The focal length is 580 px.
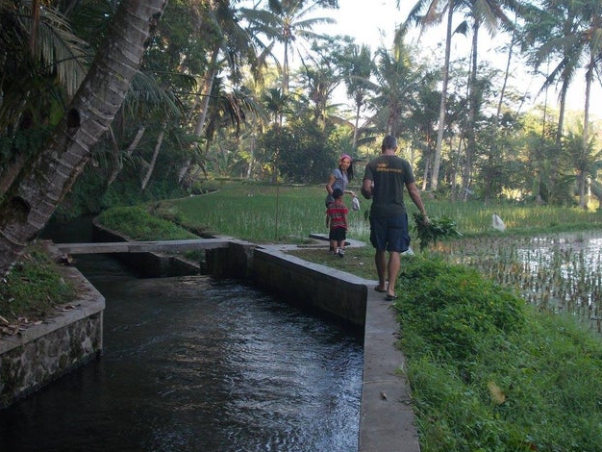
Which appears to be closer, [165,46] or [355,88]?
[165,46]

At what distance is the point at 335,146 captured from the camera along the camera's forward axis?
113ft

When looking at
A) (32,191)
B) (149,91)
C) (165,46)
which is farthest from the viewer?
(165,46)

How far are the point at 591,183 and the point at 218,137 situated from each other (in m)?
25.2

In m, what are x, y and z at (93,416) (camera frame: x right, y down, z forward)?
(-1.62, 1.49, 4.60)

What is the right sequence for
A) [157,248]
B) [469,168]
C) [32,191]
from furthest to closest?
[469,168]
[157,248]
[32,191]

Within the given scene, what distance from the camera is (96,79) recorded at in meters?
3.83

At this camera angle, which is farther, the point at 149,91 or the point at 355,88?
the point at 355,88

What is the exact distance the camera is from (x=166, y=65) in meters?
15.9

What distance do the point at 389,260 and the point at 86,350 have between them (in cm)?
319

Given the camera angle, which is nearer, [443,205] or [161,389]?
[161,389]

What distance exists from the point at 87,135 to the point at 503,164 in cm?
2622

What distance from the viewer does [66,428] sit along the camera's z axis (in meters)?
4.40

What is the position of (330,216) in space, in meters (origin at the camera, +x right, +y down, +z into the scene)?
(0.48, -0.15, 9.36)

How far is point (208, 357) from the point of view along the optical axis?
596 centimetres

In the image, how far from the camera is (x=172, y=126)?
16.9 meters

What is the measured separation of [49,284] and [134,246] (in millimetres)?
4510

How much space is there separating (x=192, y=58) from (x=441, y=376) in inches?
615

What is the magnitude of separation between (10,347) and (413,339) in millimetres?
3101

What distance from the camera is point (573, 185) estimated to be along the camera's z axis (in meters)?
28.6

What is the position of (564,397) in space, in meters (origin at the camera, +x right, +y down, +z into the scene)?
(1.77, 1.15, 3.86)

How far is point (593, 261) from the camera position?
34.6ft

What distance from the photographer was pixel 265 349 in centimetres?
623
